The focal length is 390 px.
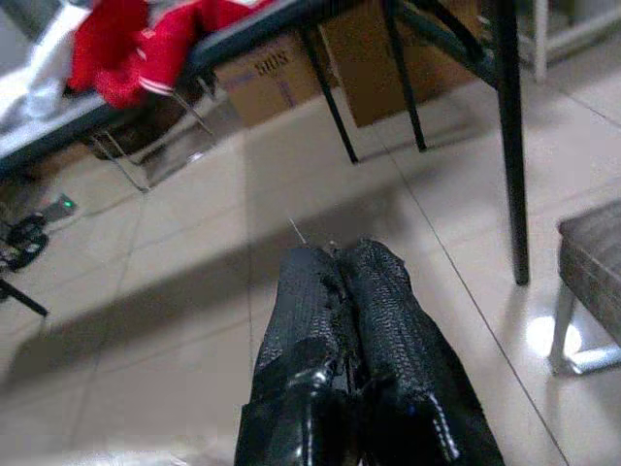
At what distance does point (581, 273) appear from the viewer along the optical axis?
42.8 cm

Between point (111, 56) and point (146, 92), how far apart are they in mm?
74

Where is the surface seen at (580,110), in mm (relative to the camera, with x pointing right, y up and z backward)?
(788, 353, -1091)

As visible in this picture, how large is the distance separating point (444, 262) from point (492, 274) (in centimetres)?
11.3

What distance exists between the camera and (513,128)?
0.583 m

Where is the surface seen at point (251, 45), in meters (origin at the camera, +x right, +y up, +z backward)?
(-0.064, 0.214, -0.437)

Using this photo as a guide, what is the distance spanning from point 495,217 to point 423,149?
384 mm

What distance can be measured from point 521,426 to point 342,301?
0.774 metres

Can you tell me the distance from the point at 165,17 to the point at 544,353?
0.823m

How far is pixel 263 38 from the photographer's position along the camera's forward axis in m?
0.434

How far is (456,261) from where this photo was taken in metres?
0.939

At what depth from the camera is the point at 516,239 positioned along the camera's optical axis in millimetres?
739

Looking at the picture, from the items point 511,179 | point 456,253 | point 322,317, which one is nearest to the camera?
point 322,317

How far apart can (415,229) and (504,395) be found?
47.2cm

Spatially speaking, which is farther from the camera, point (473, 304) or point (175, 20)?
point (473, 304)

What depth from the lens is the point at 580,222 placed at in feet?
1.420

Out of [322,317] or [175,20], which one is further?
[175,20]

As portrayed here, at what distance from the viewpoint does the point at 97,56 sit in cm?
44.1

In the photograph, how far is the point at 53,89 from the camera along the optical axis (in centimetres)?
46.3

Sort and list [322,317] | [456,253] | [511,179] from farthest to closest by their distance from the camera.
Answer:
[456,253] → [511,179] → [322,317]

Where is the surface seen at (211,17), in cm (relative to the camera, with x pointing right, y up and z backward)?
(-10.4, 23.0, -40.8)

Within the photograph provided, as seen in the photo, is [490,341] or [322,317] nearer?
[322,317]

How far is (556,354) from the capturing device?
630 millimetres
